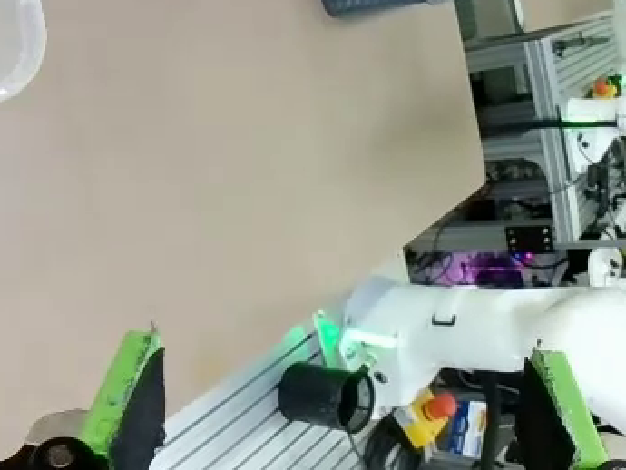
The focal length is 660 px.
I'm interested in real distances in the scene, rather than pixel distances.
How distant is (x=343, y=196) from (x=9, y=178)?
1.437ft

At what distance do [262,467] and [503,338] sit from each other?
36.1 cm

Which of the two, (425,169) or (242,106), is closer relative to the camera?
(242,106)

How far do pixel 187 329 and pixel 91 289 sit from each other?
107 millimetres

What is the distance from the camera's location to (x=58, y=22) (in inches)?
19.24

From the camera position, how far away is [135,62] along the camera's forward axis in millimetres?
555

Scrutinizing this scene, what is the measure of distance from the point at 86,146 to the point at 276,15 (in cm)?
29.9

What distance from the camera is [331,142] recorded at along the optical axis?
796mm

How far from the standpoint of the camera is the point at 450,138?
104.5cm

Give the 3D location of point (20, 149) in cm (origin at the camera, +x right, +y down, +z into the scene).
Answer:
(-23.0, -6.5, 48.1)

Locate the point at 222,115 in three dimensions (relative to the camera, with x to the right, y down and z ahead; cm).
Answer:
(-9.0, -11.8, 64.1)

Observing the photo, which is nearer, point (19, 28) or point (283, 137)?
point (19, 28)

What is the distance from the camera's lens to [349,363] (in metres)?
0.89

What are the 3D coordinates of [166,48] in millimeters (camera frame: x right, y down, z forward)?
(-137, -173, 585)

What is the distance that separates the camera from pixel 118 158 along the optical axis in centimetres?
54.9

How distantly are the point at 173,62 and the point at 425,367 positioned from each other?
0.51m

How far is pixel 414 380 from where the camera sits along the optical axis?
0.86m

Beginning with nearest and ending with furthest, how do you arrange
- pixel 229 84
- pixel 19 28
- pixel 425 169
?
pixel 19 28, pixel 229 84, pixel 425 169

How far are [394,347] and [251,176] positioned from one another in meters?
0.33

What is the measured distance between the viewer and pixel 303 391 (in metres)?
0.83

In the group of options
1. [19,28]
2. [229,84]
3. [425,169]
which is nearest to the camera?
[19,28]

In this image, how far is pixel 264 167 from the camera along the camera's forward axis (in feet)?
2.27

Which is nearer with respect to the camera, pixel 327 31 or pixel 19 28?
pixel 19 28
